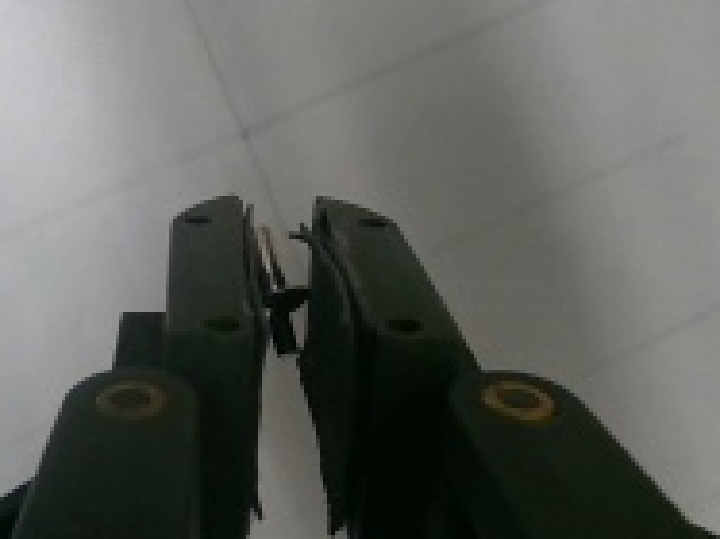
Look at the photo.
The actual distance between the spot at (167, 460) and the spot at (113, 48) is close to 8.5 centimetres.
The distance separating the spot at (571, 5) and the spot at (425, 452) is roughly 9.7 centimetres.
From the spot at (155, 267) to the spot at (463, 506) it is 7.5 centimetres.
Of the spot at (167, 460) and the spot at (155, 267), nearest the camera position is the spot at (167, 460).
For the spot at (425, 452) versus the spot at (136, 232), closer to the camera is the spot at (425, 452).
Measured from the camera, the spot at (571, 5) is 15.0 centimetres away.
